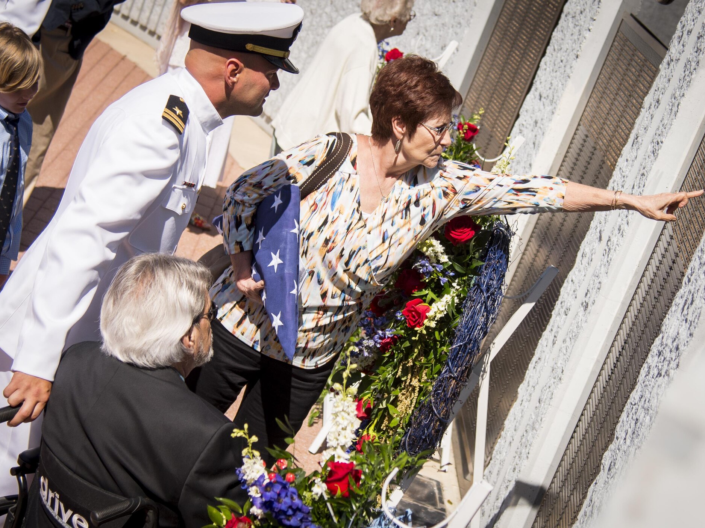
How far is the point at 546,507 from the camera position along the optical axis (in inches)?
107

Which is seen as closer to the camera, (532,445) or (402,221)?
(402,221)

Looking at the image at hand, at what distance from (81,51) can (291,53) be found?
4.68 meters

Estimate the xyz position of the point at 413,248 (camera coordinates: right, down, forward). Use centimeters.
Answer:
(23, -6, 230)

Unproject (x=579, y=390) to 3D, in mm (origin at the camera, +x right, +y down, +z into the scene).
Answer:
(949, 528, 2615)

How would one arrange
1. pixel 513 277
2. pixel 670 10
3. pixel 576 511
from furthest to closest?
pixel 513 277
pixel 670 10
pixel 576 511

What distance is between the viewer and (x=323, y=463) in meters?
2.04

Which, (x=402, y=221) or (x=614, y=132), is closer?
(x=402, y=221)

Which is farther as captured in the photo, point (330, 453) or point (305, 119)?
point (305, 119)

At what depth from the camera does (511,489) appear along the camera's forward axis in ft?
9.47

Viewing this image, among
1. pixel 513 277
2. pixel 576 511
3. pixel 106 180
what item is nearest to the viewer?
pixel 106 180

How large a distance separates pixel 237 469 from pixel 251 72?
4.39 feet

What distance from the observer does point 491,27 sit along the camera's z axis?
5195 millimetres

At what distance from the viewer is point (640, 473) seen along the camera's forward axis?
175cm

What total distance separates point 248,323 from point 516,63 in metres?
3.25

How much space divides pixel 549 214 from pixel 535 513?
1.58 meters

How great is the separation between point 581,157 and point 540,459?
65.2 inches

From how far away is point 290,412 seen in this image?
2.51m

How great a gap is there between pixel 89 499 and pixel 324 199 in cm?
119

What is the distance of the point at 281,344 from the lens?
2.25 meters

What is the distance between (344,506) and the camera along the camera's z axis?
1.88 meters

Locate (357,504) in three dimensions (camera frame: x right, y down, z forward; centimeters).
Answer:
(1, 73, 189)

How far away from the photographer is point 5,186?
3.07 metres
